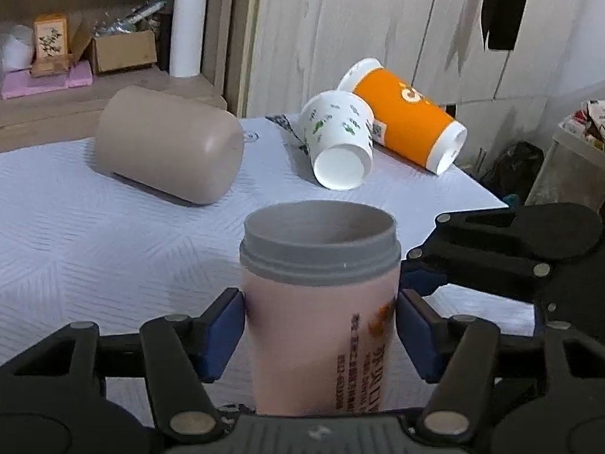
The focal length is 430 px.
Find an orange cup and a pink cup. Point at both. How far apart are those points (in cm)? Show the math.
Orange cup: at (412, 127), depth ≈ 43.4 cm
Pink cup: at (319, 264), depth ≈ 12.6 cm
Gap in the image plane ≈ 13.3 cm
Depth gap = 43.4 - 12.6 = 30.8 cm
Total distance = sqrt(gap in the image plane^2 + depth gap^2) = sqrt(13.3^2 + 30.8^2) = 33.5 cm
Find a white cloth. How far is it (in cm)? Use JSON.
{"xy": [61, 243], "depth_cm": 27.3}
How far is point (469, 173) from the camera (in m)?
1.29
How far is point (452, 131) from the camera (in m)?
0.42
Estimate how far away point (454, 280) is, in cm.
18.9
